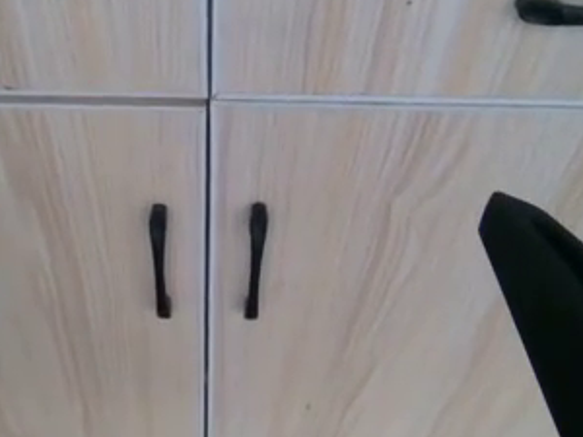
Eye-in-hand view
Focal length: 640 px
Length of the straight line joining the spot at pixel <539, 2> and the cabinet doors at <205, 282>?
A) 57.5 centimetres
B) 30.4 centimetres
B)
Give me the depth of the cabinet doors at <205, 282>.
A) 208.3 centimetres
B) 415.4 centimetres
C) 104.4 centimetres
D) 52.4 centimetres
D)
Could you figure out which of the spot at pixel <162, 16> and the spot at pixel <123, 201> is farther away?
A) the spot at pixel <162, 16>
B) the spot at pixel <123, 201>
B)
